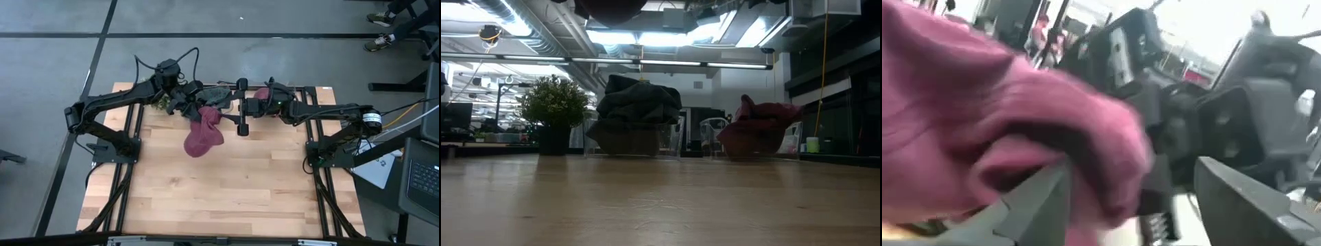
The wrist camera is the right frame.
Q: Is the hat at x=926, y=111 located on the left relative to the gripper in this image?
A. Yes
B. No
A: A. Yes
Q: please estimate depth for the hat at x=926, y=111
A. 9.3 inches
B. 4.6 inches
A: B. 4.6 inches
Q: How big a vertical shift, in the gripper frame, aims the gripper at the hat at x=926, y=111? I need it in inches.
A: 0.7 inches up
